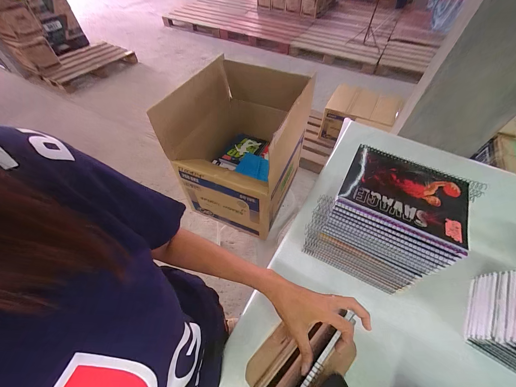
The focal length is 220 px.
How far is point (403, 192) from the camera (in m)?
0.37
